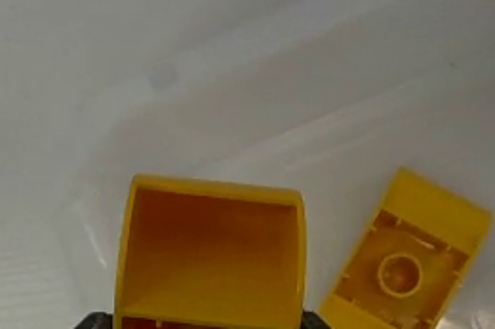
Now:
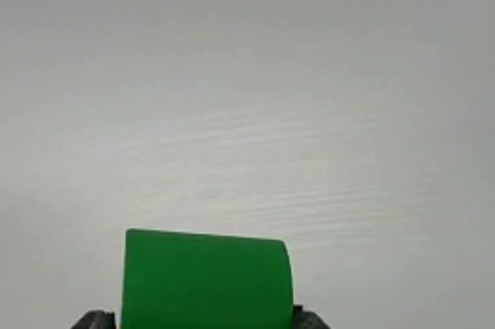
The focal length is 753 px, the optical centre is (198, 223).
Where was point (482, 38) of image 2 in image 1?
out of view
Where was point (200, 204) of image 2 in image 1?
out of view
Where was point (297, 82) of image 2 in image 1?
out of view
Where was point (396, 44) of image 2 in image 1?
out of view
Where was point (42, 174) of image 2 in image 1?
out of view
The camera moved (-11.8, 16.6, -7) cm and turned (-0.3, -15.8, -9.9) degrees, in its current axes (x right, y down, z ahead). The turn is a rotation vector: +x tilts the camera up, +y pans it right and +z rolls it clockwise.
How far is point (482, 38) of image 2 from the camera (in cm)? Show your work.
Same point in image 1: out of view, so can't triangulate
Depth by eye ≈ 33.0 cm
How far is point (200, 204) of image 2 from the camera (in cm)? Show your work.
Same point in image 1: out of view, so can't triangulate
Depth by eye ≈ 37.5 cm
